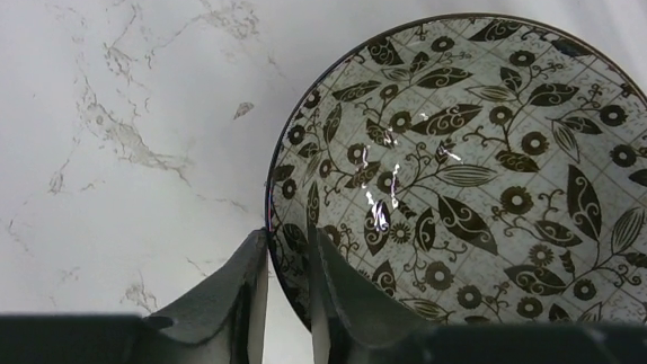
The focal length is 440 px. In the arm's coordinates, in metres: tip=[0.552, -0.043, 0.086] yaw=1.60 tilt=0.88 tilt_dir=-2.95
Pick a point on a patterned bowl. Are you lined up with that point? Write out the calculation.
Patterned bowl: at (464, 153)
Spot straight below the gripper: (287, 238)
Error right in the picture ≈ 0.063 m
Error up in the picture ≈ 0.029 m
Picture right, in the arm's axes = (cos(yaw), sin(yaw)) = (cos(1.60), sin(1.60)) = (-0.029, 1.000)
Picture up, in the arm's axes = (-sin(yaw), cos(yaw)) = (-1.000, -0.029)
Move = error right × picture right + error up × picture up = 0.063 × (-0.029, 1.000) + 0.029 × (-1.000, -0.029) = (-0.031, 0.062) m
Target = tip + move = (0.552, -0.043) + (-0.031, 0.062) = (0.521, 0.019) m
Distance to move = √((-0.031)² + 0.062²) = 0.069 m
Lined up (within 0.02 m)? 0.069 ≥ 0.02, so no
